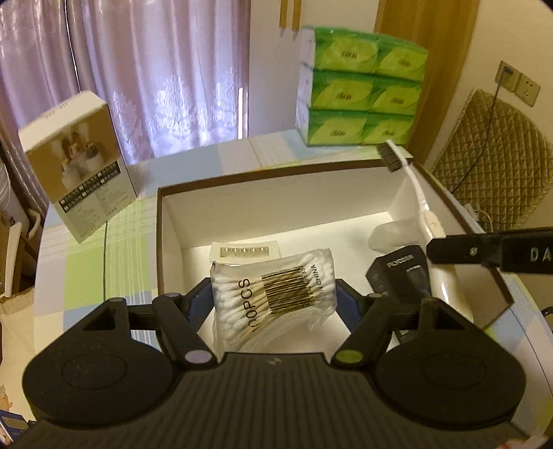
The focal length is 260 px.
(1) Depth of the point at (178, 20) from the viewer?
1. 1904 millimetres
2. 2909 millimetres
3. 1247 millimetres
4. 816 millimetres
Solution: 4.
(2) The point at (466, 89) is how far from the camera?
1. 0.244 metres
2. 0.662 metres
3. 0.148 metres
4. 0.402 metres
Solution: 2.
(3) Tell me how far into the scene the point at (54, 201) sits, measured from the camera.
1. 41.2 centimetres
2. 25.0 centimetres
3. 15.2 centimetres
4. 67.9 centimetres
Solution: 2.
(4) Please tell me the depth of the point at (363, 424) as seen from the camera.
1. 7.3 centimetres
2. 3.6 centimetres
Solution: 2.
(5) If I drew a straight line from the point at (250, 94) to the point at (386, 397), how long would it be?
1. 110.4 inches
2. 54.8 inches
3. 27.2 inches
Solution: 2.
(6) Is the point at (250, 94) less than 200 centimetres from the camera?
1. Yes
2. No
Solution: 1.
